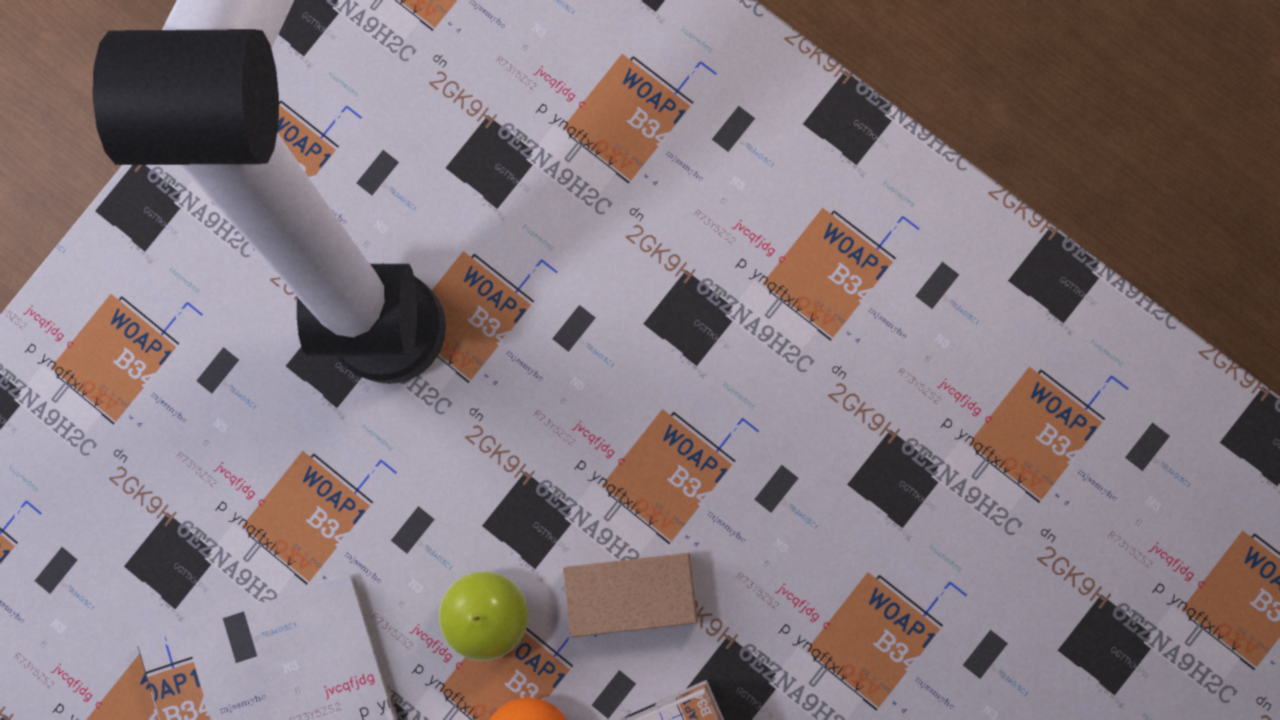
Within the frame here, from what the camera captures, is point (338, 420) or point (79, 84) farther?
point (79, 84)

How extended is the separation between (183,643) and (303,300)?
31.1 centimetres

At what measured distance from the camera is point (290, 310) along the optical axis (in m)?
1.233

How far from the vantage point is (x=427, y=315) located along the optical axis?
1191mm

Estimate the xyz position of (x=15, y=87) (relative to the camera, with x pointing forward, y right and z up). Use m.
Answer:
(1.919, -0.694, 0.303)

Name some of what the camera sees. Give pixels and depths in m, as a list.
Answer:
- box [630, 595]: 1.175 m

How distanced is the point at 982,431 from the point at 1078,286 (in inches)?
4.79

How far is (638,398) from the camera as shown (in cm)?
121.2

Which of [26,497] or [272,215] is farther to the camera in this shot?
[26,497]

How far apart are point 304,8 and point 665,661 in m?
0.535

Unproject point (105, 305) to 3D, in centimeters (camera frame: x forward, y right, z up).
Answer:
(124.1, -38.4, 3.9)

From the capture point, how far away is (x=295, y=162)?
2.874ft

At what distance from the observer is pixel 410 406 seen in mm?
1221

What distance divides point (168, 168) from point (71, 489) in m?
0.240

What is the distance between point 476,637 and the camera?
1150mm

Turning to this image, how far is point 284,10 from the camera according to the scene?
80.4 cm

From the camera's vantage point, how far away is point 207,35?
760 millimetres

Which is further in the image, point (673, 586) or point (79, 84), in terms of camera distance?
point (79, 84)
